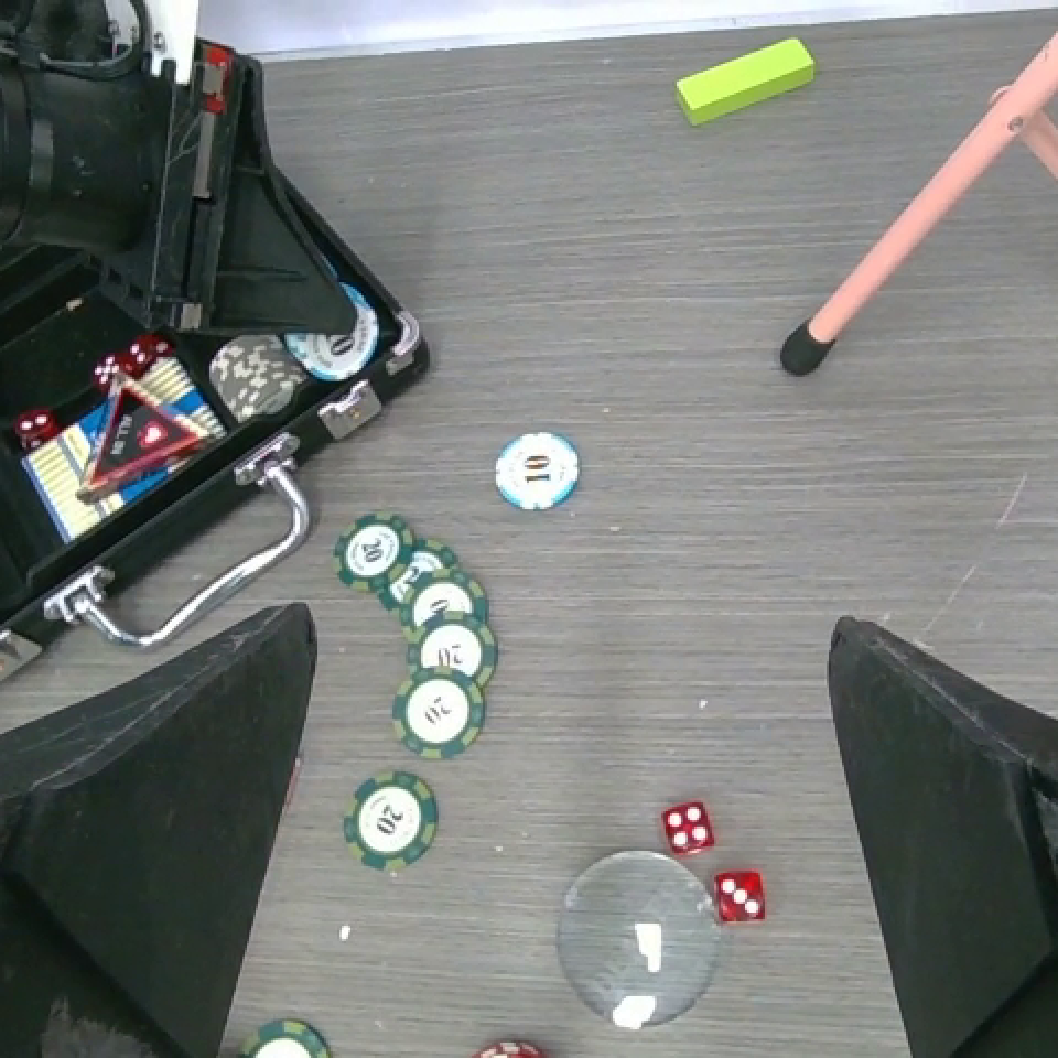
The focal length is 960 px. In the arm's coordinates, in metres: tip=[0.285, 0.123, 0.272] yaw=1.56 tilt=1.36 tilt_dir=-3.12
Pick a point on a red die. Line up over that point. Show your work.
Red die: at (684, 821)
Where the gripper would land: (680, 865)
Offset right in the image ≈ 0.003 m
Offset up in the image ≈ 0.016 m
Image right, in the arm's axes = (cos(yaw), sin(yaw)) = (cos(1.56), sin(1.56)) = (0.011, 1.000)
Image up, in the arm's axes = (-sin(yaw), cos(yaw)) = (-1.000, 0.011)
Move = offset right × image right + offset up × image up = 0.003 × (0.011, 1.000) + 0.016 × (-1.000, 0.011) = (-0.016, 0.003) m
New position = tip + move = (0.285, 0.123) + (-0.016, 0.003) = (0.269, 0.126) m
Length of the move = √((-0.016)² + 0.003²) = 0.016 m
Lined up already (within 0.02 m)? 0.016 < 0.02, so yes
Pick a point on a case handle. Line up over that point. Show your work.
Case handle: at (73, 605)
Where the gripper would land: (680, 865)
Offset right in the image ≈ -0.267 m
Offset up in the image ≈ 0.111 m
Image right, in the arm's axes = (cos(yaw), sin(yaw)) = (cos(1.56), sin(1.56)) = (0.011, 1.000)
Image up, in the arm's axes = (-sin(yaw), cos(yaw)) = (-1.000, 0.011)
Move = offset right × image right + offset up × image up = -0.267 × (0.011, 1.000) + 0.111 × (-1.000, 0.011) = (-0.114, -0.266) m
New position = tip + move = (0.285, 0.123) + (-0.114, -0.266) = (0.171, -0.143) m
Length of the move = √((-0.114)² + (-0.266)²) = 0.289 m
Lined up already (within 0.02 m)? 0.289 ≥ 0.02, so no
